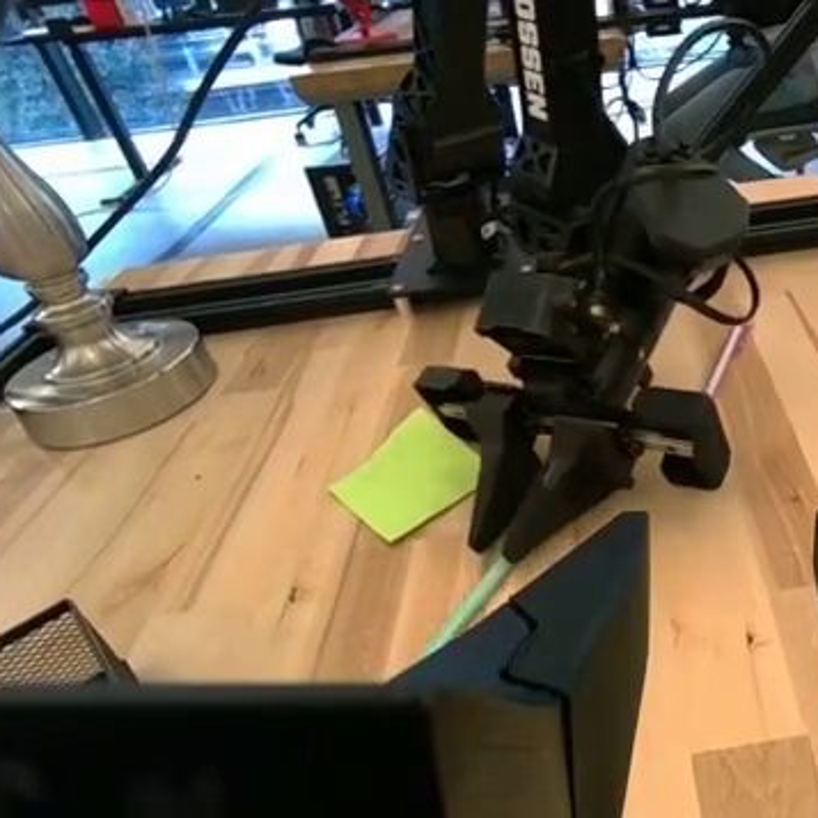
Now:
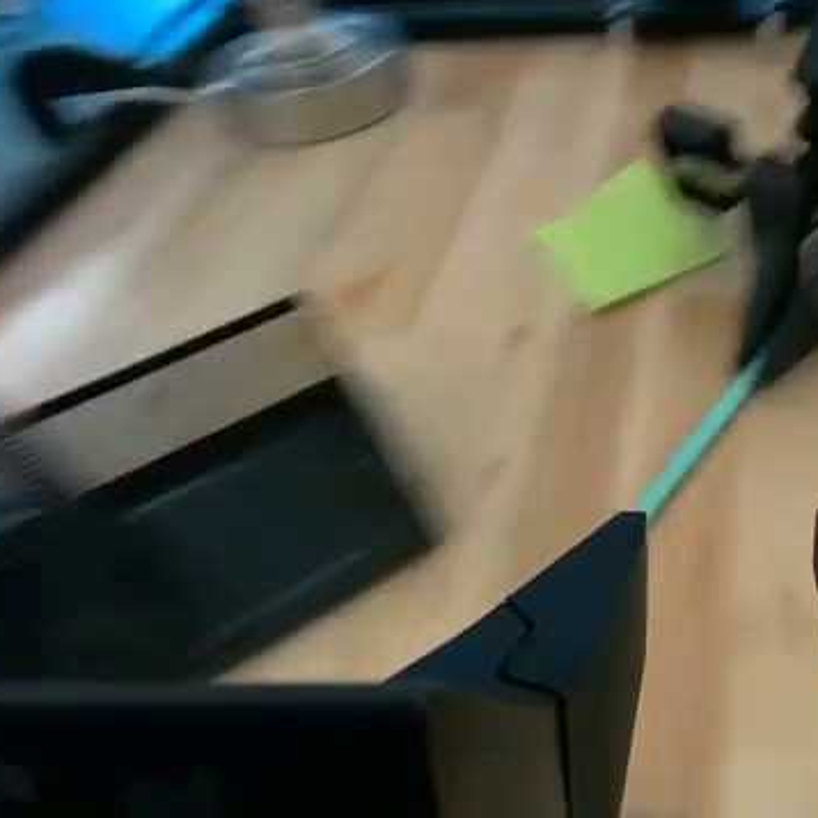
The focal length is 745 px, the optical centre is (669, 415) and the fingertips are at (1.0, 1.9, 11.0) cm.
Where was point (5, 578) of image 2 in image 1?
out of view
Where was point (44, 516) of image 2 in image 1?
out of view
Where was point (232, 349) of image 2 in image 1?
[10, 654]
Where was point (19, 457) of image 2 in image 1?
out of view
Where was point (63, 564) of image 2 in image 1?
out of view
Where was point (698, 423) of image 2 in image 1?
[451, 614]
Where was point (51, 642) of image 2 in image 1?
out of view
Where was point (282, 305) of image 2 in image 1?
[60, 607]
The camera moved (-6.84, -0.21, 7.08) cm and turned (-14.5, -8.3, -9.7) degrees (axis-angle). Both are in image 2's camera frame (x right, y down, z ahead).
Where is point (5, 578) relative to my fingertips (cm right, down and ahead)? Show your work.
Same point in image 1: out of view, so can't triangulate
Estimated depth ≈ 23.5 cm
Right of the camera ≈ -21.3 cm
Down from the camera ≈ 5.2 cm
From the fingertips = (right, down, depth) − fingertips = (-21.3, 5.2, 23.5) − (1.0, 1.9, 11.0) = (-22.3, 3.3, 12.5) cm
If I closed now, would that point be between the fingertips? no
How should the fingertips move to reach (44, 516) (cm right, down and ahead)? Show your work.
Same point in image 1: out of view, so can't triangulate
Estimated depth ≈ 23.7 cm
Right of the camera ≈ -20.2 cm
Down from the camera ≈ 3.3 cm
From the fingertips = (right, down, depth) − fingertips = (-20.2, 3.3, 23.7) − (1.0, 1.9, 11.0) = (-21.2, 1.4, 12.7) cm
If I closed now, would that point be between the fingertips? no
